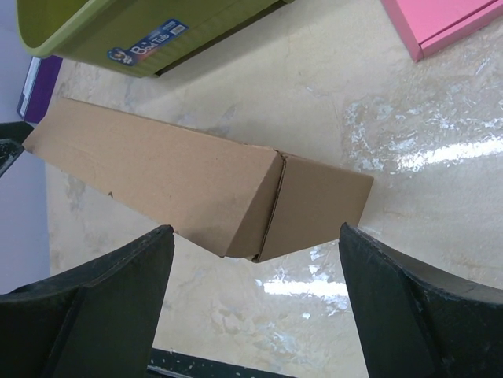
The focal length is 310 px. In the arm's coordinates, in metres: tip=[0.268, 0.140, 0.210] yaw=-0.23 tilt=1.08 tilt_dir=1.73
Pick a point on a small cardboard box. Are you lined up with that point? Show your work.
Small cardboard box: at (259, 204)
Where the gripper would land if it went straight down: (259, 230)
Gap right in the image ≈ 0.001 m
Gap up in the image ≈ 0.013 m
Image right, in the arm's axes = (cos(yaw), sin(yaw)) = (cos(-0.23), sin(-0.23)) = (0.974, -0.228)
Image up, in the arm's axes = (-sin(yaw), cos(yaw)) = (0.228, 0.974)
Move = gap right × image right + gap up × image up = 0.001 × (0.974, -0.228) + 0.013 × (0.228, 0.974) = (0.004, 0.012) m
New position = tip + move = (0.268, 0.140) + (0.004, 0.012) = (0.272, 0.152) m
Distance to move = √(0.004² + 0.012²) = 0.013 m
Lined up (within 0.02 m)? 0.013 < 0.02, so yes
